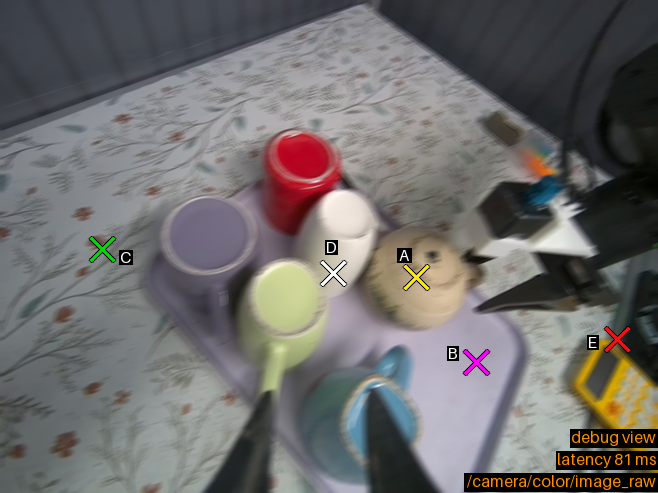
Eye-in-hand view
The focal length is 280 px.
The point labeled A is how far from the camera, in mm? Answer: 254
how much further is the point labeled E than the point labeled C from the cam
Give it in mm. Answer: 97
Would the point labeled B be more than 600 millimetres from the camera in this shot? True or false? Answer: false
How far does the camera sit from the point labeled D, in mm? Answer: 267
